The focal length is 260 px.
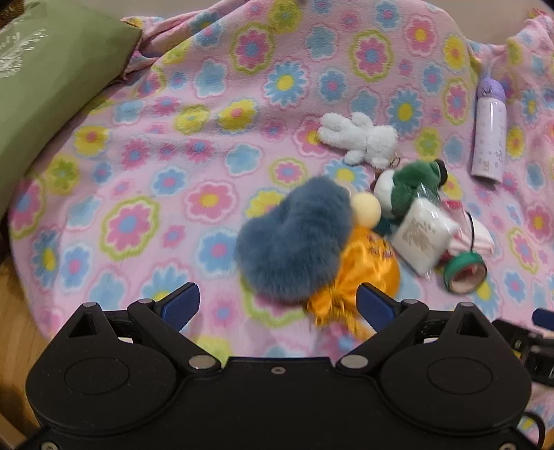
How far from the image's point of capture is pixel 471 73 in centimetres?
29.2

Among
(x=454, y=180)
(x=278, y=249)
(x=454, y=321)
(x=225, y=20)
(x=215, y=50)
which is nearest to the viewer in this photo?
(x=454, y=321)

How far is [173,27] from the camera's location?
0.311 m

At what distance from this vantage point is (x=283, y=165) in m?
0.329

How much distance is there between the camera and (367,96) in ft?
1.086

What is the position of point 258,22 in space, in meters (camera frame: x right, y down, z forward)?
(-0.030, -0.285, 0.279)

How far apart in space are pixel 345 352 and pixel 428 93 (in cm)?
38.0

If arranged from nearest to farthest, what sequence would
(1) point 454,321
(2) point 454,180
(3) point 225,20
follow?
(1) point 454,321 → (3) point 225,20 → (2) point 454,180

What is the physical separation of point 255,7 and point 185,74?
0.496 ft

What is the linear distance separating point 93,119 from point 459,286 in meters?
0.498

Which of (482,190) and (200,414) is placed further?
(482,190)

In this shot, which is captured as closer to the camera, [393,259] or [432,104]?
[393,259]

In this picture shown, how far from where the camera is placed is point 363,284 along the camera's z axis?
135mm

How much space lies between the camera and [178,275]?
218 millimetres

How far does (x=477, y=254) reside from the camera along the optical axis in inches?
7.84

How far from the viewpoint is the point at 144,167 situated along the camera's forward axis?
0.293m

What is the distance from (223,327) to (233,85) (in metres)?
0.329

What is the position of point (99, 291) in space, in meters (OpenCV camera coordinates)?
(-0.176, 0.064, 0.201)

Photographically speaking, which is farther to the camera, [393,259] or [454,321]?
[393,259]

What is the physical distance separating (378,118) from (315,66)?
0.121 m

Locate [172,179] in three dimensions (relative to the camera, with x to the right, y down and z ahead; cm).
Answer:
(-13.1, -5.7, 29.2)

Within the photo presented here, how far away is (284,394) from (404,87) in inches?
16.15

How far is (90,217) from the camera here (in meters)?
0.238
